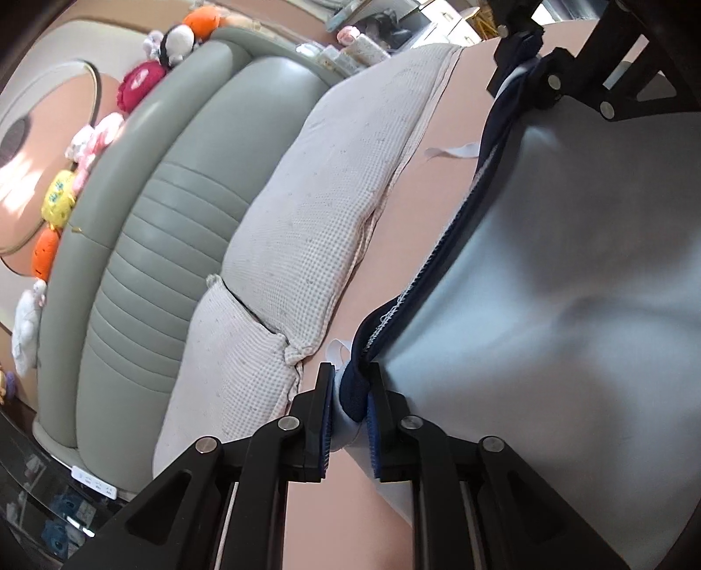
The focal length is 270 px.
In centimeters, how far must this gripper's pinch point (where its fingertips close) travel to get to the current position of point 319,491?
14.7

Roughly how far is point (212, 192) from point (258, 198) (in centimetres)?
11.8

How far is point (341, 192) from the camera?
1.040ft

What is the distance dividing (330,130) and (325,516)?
21.99 inches

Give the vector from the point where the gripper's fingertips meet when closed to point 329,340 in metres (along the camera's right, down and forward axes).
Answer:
(-0.017, 0.008, 0.146)

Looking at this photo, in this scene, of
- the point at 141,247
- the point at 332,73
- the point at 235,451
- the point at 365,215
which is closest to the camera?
the point at 235,451

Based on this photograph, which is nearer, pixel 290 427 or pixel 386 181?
pixel 290 427

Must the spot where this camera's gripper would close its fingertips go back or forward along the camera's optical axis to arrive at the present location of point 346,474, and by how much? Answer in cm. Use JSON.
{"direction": "forward", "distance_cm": 4.7}

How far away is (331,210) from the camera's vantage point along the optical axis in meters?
0.312

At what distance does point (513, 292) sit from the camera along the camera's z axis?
102 mm

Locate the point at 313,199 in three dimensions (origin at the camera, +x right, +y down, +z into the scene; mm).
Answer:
(-46, -137, 349)

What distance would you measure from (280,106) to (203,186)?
0.958ft

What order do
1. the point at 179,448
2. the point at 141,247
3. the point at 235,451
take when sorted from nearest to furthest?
the point at 235,451 → the point at 179,448 → the point at 141,247

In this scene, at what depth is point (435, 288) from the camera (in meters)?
0.118

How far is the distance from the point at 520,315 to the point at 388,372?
0.065 metres

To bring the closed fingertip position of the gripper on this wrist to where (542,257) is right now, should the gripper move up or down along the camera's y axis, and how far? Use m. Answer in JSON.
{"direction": "up", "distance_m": 0.054}

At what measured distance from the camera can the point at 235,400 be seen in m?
0.289

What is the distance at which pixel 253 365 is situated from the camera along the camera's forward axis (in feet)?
0.988

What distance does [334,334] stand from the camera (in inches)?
10.84

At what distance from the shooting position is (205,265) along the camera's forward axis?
21.45 inches

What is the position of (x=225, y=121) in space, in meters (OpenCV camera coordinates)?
(-0.302, -0.444, 0.516)

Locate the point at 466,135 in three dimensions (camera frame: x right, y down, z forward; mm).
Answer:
(130, -178, 231)

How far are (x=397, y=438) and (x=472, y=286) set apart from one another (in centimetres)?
7.4

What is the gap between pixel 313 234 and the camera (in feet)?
1.027

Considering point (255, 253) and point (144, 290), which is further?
point (144, 290)

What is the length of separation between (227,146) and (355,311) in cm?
54.5

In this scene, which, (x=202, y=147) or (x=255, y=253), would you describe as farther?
(x=202, y=147)
